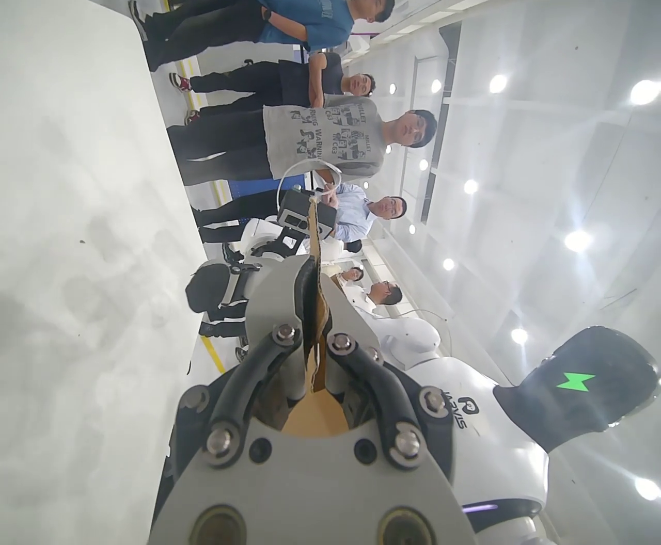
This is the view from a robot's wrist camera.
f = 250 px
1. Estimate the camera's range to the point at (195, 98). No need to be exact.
It's roughly 2.2 m from the lens.
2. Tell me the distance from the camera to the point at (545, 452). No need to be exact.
0.4 m or so.
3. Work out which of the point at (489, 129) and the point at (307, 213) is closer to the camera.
The point at (307, 213) is in front.
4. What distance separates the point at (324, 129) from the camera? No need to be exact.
Somewhere near 1.3 m.
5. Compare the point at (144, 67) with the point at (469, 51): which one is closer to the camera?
It's the point at (144, 67).
